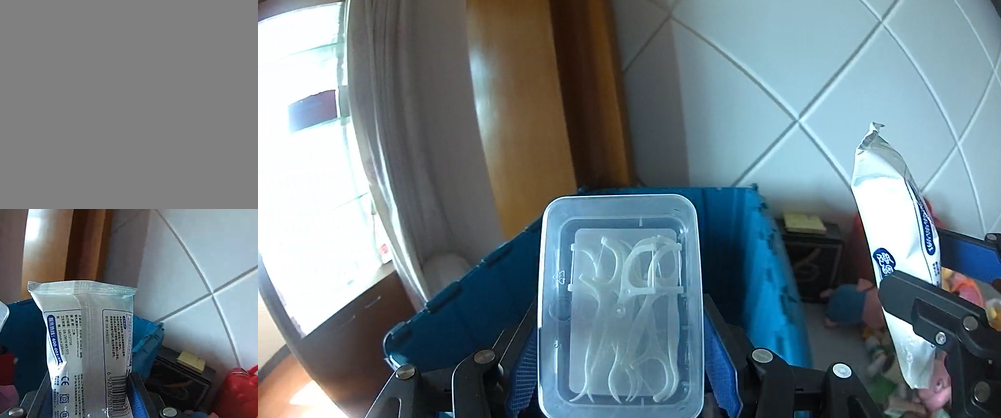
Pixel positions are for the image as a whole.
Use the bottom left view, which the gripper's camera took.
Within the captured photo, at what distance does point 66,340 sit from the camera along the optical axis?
9.7 cm

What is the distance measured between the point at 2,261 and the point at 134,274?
1.094m

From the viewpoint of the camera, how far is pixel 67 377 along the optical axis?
3.79 inches

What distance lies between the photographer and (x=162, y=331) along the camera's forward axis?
23.73 inches

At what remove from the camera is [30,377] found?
2.005ft

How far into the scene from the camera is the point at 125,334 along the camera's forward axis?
11.4cm

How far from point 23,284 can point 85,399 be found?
94.3cm

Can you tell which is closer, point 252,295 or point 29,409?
point 29,409

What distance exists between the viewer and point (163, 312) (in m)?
0.757

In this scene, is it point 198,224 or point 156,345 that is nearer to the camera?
point 156,345

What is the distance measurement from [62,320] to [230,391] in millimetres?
634

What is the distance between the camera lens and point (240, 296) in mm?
616

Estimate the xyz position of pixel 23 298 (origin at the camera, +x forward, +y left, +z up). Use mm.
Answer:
(880, 547, 86)

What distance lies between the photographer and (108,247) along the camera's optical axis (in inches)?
31.41

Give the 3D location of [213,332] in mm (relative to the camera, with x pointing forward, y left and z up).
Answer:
(684, -329, -68)

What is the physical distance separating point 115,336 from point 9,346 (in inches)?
21.39

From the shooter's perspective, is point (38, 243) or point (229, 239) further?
point (38, 243)
